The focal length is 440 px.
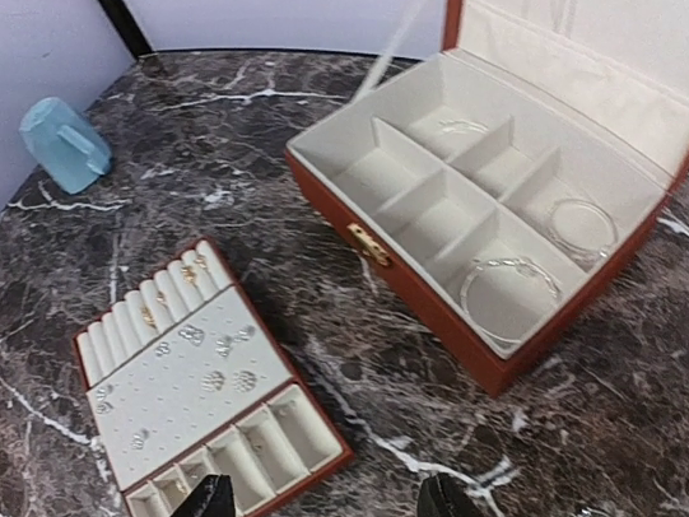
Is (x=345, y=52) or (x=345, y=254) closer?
(x=345, y=254)

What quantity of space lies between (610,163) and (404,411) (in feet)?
0.735

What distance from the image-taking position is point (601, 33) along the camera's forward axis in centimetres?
24.1

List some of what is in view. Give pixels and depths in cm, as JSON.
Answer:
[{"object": "tray", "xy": [311, 480], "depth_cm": 22.9}, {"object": "box", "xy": [411, 287], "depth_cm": 26.0}]

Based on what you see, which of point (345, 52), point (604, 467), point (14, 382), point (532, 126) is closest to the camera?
point (604, 467)

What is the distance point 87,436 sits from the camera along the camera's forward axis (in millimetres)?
295

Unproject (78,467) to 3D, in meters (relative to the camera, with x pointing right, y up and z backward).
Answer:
(-0.215, -0.169, -0.280)

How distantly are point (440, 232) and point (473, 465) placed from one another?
16.8 cm

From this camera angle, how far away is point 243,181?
407mm

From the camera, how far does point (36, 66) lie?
542mm

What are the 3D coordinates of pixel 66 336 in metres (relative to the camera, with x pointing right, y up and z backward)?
(-0.266, -0.073, -0.355)

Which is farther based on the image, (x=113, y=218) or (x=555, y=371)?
(x=113, y=218)

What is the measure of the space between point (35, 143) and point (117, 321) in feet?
0.883

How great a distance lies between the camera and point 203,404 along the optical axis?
26.8 cm

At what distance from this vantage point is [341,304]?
31.3 centimetres

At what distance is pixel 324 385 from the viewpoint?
28.3 centimetres

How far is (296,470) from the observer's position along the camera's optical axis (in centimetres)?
23.8

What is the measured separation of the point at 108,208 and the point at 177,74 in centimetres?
25.4
